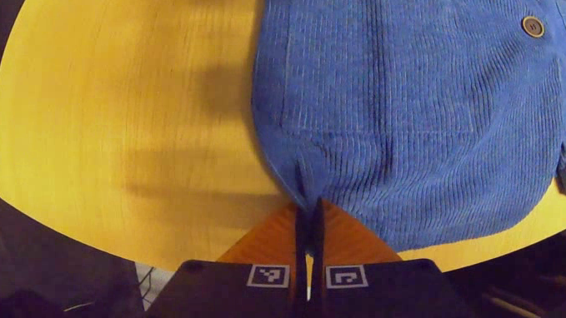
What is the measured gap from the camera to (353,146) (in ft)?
0.462

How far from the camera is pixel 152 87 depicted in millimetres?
154

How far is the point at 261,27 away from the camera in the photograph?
0.141m

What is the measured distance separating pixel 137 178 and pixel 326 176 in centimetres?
12.4

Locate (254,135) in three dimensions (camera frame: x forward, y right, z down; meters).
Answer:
(0.152, -0.016, -0.015)

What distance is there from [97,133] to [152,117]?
5.4 cm

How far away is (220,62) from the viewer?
0.486ft

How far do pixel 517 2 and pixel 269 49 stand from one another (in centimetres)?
21.1

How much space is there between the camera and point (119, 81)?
0.156 m

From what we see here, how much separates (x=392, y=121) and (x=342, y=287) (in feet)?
0.337

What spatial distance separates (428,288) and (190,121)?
0.152 metres

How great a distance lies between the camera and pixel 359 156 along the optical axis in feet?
0.462

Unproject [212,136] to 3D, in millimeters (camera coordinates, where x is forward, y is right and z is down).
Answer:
(154, -42, -14)

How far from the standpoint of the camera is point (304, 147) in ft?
0.475

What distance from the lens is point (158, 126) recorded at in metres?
0.156

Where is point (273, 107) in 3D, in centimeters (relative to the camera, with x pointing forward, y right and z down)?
(14.5, -0.5, -3.2)

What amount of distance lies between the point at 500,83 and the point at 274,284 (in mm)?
178

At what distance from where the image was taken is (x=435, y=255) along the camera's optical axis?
15.6 cm
